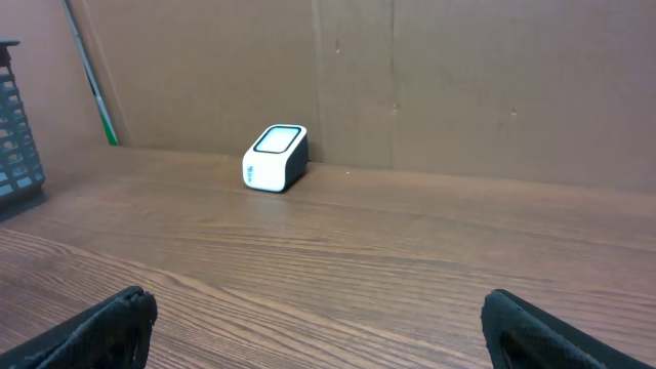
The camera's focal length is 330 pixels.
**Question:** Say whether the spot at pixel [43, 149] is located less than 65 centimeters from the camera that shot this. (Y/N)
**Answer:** N

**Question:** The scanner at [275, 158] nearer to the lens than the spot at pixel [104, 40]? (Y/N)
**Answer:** Y

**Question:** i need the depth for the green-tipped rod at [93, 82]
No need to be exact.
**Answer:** 96 centimeters

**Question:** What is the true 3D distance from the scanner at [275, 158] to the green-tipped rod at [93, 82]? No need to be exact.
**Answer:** 74 centimeters

